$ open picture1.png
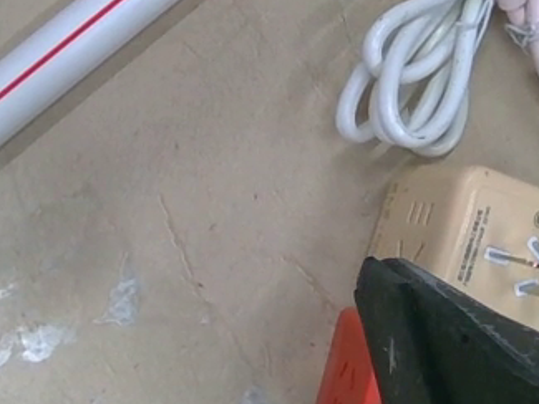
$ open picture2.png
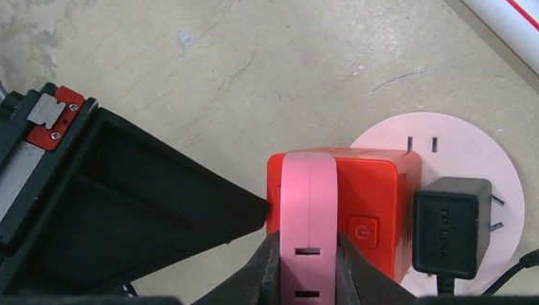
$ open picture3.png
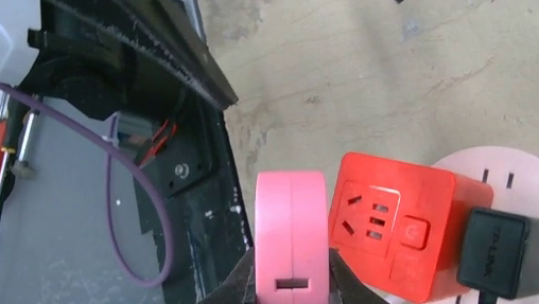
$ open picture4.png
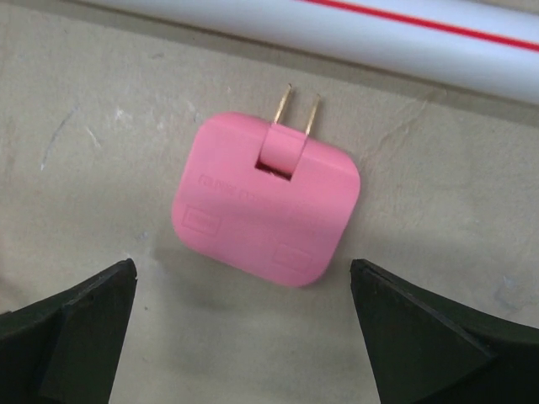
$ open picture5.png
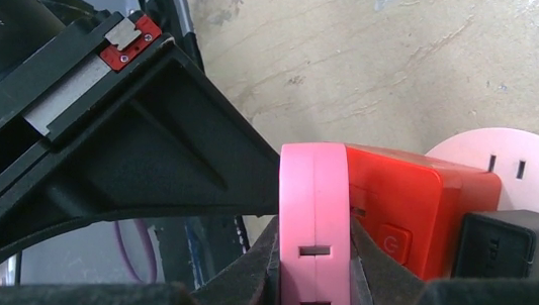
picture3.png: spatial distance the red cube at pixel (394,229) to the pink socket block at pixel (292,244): 114 millimeters
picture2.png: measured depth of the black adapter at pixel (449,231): 154 millimeters
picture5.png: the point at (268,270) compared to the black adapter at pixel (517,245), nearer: the point at (268,270)
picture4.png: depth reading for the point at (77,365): 98 millimeters
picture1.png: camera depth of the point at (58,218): 280 millimeters
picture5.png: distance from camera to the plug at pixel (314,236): 100 millimeters
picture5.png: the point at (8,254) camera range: 149 millimeters
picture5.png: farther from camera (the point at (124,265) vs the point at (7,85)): the point at (124,265)
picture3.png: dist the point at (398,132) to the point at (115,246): 323 millimeters
